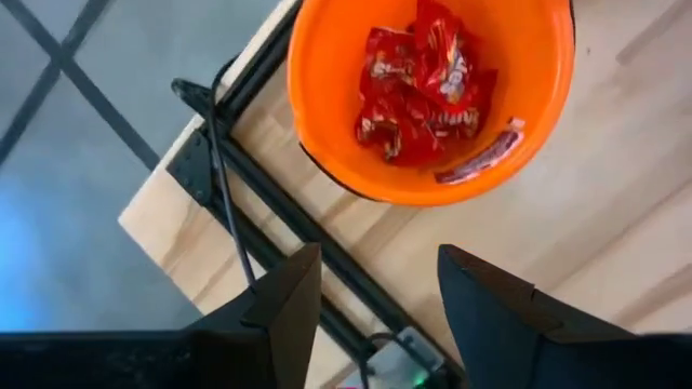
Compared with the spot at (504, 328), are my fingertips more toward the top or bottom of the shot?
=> Top.
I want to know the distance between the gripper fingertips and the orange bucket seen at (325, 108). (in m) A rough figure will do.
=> 0.17 meters.
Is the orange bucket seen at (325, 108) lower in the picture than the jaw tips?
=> No.
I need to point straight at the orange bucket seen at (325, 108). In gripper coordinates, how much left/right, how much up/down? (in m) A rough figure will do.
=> 0.03 meters left, then 0.03 meters up.
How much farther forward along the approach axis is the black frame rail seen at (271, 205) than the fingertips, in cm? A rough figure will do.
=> 25 centimeters.
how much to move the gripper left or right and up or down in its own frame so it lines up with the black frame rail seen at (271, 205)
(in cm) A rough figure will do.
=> 9 centimeters left, then 8 centimeters down.
